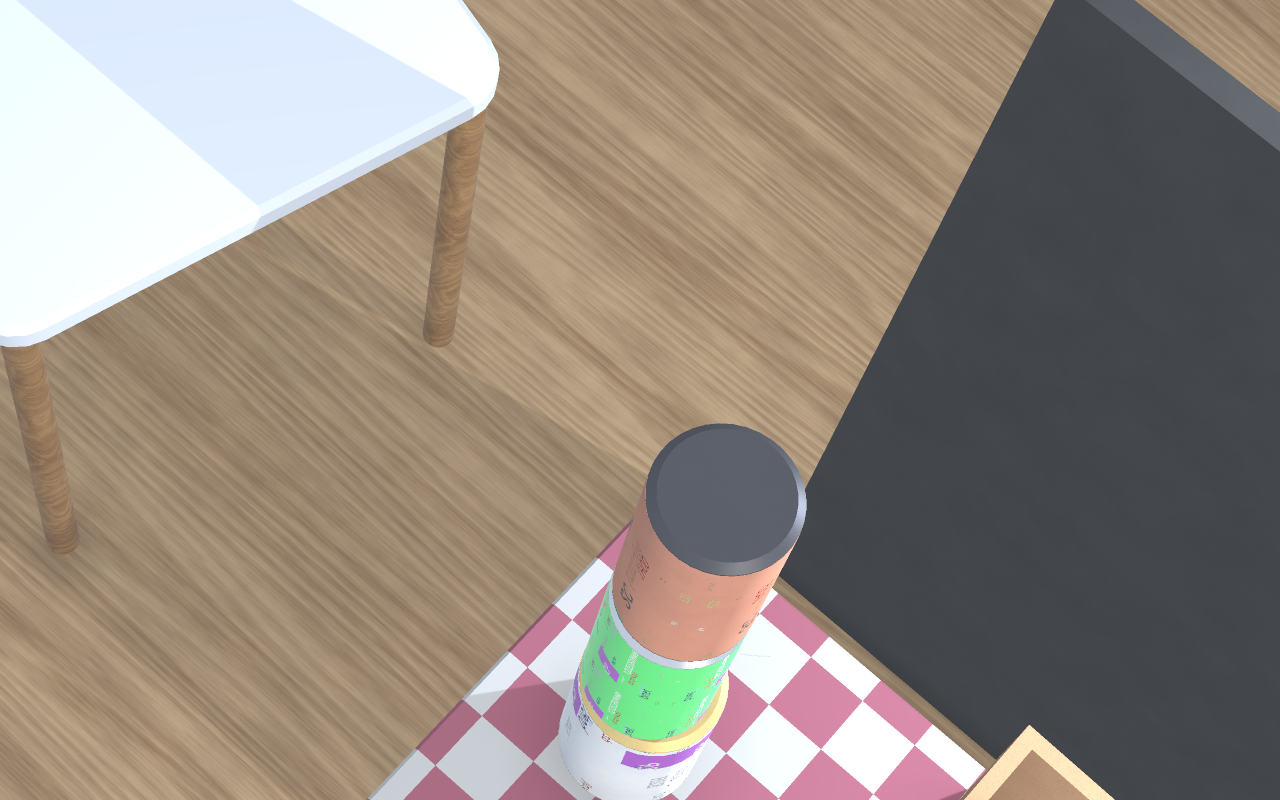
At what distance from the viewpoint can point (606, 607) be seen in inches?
45.93

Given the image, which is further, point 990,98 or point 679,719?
point 990,98

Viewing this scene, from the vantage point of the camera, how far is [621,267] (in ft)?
7.883

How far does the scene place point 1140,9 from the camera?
4.708 ft

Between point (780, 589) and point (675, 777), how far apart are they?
981 mm

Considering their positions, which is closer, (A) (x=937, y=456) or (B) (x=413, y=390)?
(A) (x=937, y=456)

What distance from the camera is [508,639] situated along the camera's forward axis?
88.46 inches

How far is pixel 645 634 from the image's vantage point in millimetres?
1130

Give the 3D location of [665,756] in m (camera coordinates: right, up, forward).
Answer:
(0.012, -0.174, 1.268)

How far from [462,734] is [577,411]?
99.3 cm

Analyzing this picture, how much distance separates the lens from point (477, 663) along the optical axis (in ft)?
7.332

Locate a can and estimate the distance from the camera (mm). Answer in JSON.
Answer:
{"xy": [707, 541], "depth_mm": 1040}

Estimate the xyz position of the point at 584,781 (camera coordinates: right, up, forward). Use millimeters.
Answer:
(-29, -197, 1343)

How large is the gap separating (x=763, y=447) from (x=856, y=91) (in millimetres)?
1493

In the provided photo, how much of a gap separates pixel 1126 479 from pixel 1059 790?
52.1 cm

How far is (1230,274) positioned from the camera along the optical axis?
1.521 metres

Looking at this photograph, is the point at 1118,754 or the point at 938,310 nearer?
the point at 938,310

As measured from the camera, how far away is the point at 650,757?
49.91 inches
